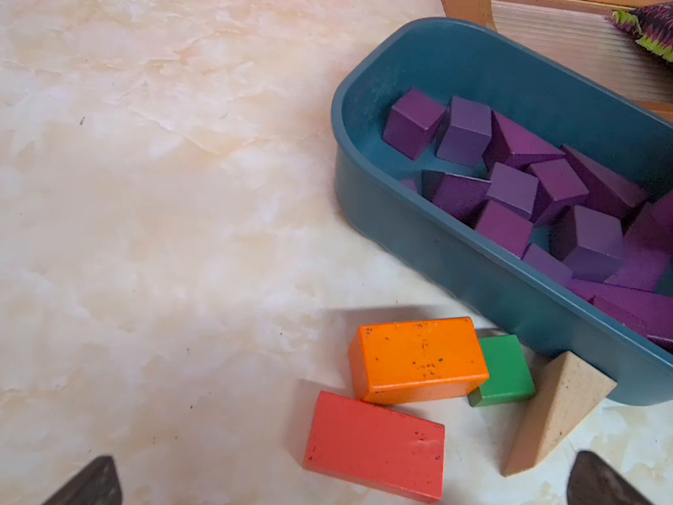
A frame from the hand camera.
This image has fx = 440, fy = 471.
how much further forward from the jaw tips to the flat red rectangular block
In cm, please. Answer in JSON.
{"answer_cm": 6.9}
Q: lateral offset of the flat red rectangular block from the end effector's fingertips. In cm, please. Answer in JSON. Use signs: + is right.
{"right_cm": 1.5}
